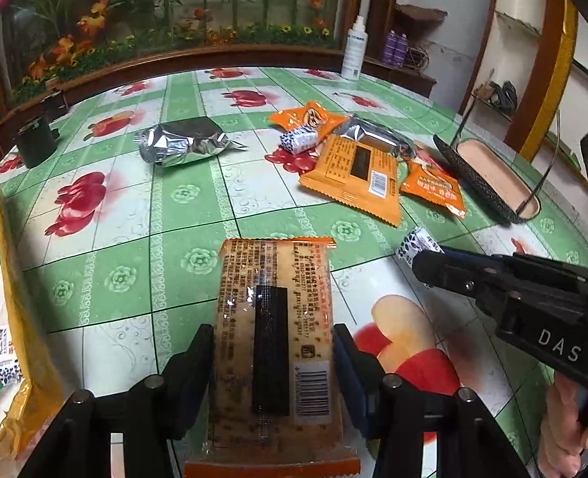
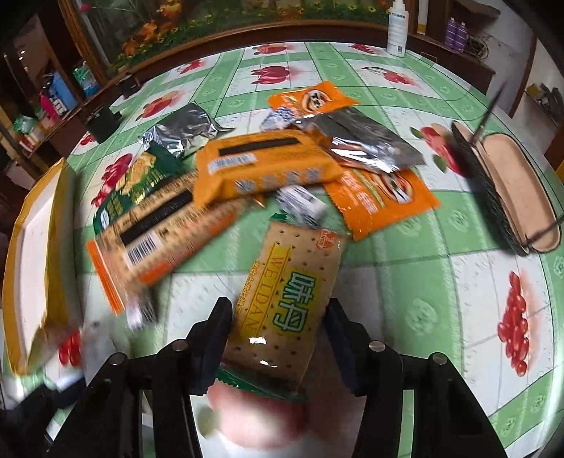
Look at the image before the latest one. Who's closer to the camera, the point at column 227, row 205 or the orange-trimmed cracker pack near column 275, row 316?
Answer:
Pretty sure it's the orange-trimmed cracker pack near column 275, row 316.
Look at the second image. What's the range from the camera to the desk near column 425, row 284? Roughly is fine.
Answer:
About 0.12 m.
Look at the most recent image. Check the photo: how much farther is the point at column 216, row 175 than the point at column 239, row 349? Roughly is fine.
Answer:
0.03 m.
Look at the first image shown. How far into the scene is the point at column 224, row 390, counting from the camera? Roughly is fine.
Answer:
The point at column 224, row 390 sits about 0.09 m away.
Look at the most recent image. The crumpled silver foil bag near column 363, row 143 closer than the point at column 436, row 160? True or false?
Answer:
true
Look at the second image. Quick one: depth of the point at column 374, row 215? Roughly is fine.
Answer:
Around 0.14 m.
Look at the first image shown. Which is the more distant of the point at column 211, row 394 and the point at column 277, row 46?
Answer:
The point at column 277, row 46 is the more distant one.
